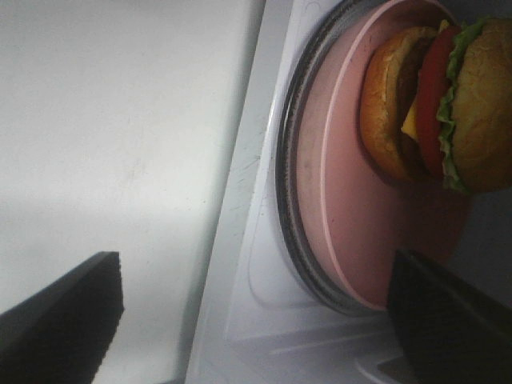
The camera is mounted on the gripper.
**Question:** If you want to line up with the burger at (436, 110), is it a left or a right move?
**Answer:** Right, that's it.

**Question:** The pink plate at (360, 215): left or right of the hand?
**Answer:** Confirmed: right.

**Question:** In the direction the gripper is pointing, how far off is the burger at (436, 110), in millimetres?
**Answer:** Something like 114 millimetres.

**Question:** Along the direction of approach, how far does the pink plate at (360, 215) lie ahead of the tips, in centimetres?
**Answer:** About 14.9 centimetres, forward only.

